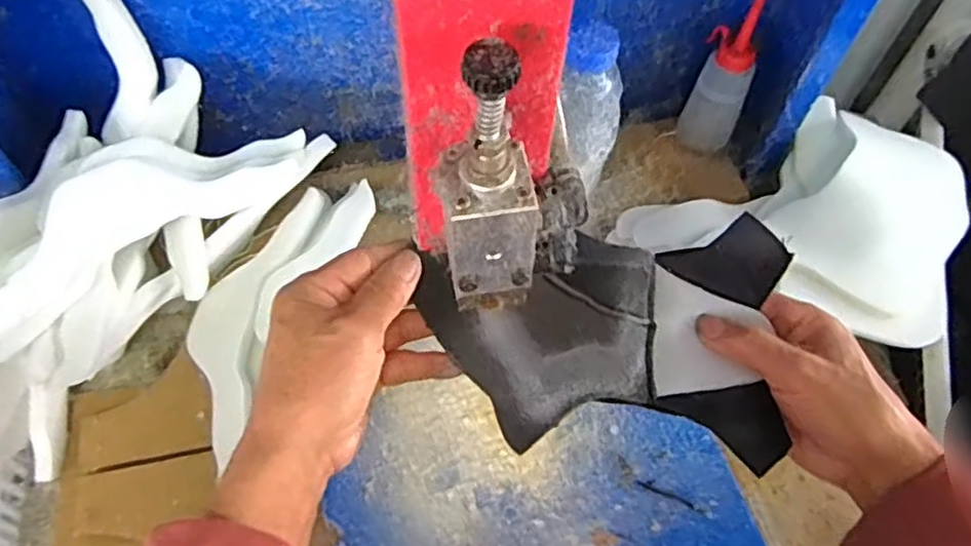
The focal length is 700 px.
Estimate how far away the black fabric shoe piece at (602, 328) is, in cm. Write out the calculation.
Edge pixels: (419, 254), (792, 254)
True size ~ 21.0 cm
Apparent size = 792 - 419 = 373 px
Distance = focal length * true size / apparent size = 700 * 21.0 / 373 = 39.4 cm
